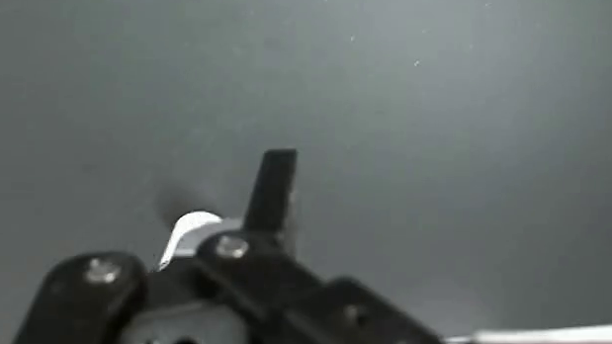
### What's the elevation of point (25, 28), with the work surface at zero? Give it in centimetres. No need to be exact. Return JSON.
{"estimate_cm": 0}

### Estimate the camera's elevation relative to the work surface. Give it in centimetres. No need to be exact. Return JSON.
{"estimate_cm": 52}

